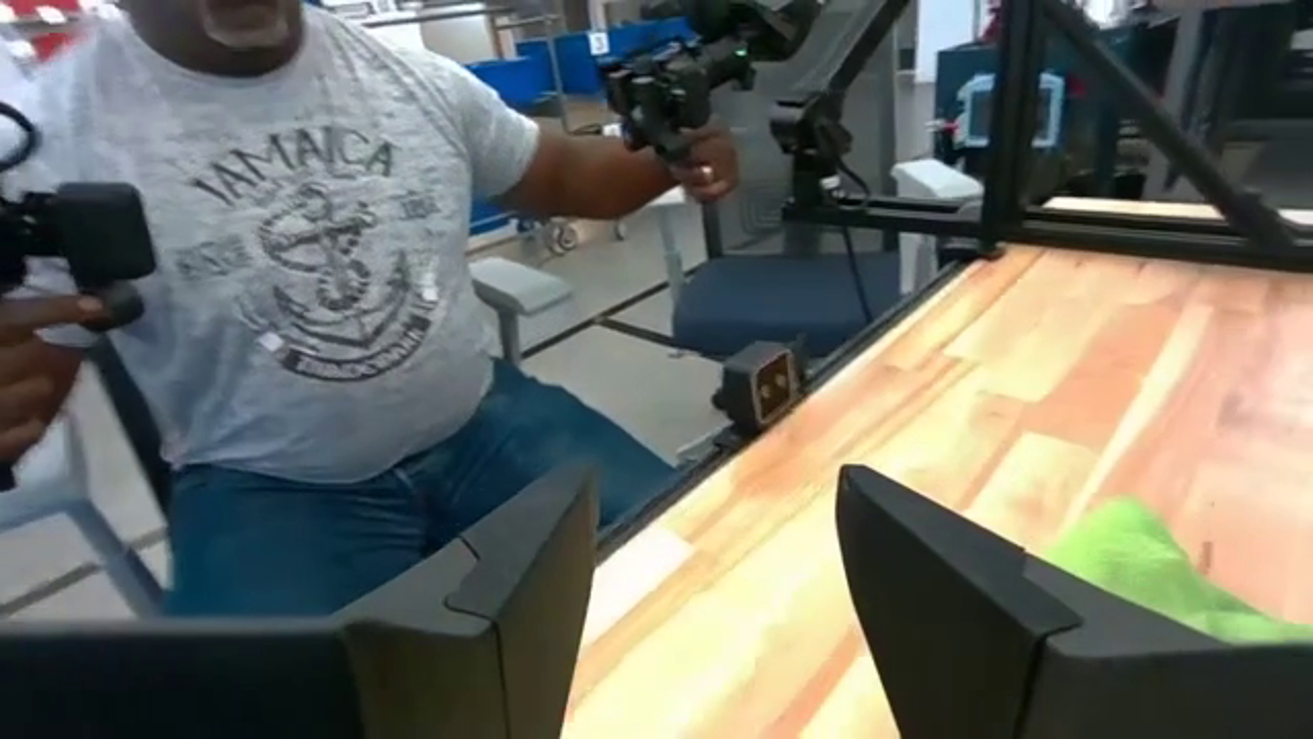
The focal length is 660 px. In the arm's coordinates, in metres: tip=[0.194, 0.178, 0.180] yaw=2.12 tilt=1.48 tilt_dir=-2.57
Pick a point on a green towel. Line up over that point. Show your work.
Green towel: pixel (1170, 565)
Where the gripper would land: below the image
Error right in the image: about 0.179 m
Error up in the image: about 0.122 m
Image right, in the arm's axes = (cos(yaw), sin(yaw)) = (cos(2.12), sin(2.12)) = (-0.522, 0.853)
Image up, in the arm's axes = (-sin(yaw), cos(yaw)) = (-0.853, -0.522)
Move = error right * image right + error up * image up = 0.179 * (-0.522, 0.853) + 0.122 * (-0.853, -0.522) = (-0.198, 0.089) m
Goal = tip + move = (0.194, 0.178) + (-0.198, 0.089) = (-0.004, 0.267) m
Length of the move = sqrt((-0.198)^2 + 0.089^2) = 0.217 m
Lined up before moving (within 0.02 m)? 0.217 >= 0.02, so no
